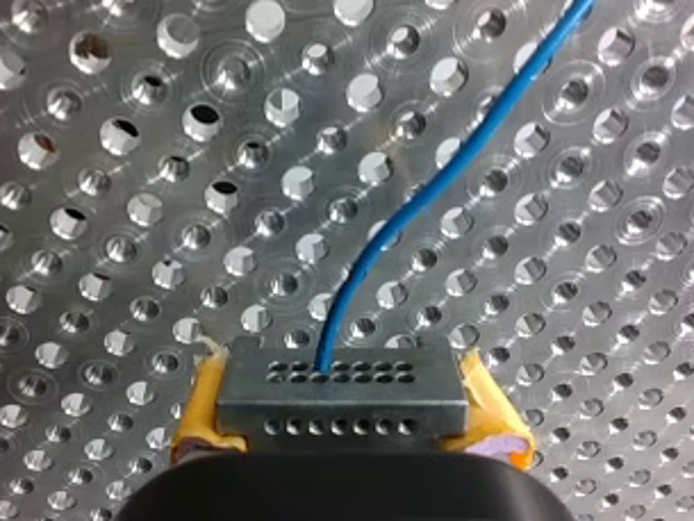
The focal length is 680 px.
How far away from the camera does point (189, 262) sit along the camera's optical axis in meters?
0.189

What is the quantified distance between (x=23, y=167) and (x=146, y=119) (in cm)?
3.4

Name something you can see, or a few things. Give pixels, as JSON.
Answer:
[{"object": "blue cable", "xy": [435, 183]}]

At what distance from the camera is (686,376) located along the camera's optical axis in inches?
9.11

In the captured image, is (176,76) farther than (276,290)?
No

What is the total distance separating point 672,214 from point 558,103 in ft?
0.168

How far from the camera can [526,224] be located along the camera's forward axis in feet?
0.635

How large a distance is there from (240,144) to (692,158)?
0.395ft

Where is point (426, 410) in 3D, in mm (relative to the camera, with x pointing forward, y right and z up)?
(108, 13, -24)

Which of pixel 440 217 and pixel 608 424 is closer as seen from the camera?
pixel 440 217

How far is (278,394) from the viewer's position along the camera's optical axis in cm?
11.2

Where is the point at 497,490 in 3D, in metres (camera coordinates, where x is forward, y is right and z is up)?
(0.074, 0.016, -0.025)

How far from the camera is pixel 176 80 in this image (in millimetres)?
163

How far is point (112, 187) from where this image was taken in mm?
175

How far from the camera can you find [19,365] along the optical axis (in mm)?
201

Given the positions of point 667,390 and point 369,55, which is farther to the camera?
point 667,390

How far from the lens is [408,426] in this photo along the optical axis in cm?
10.9
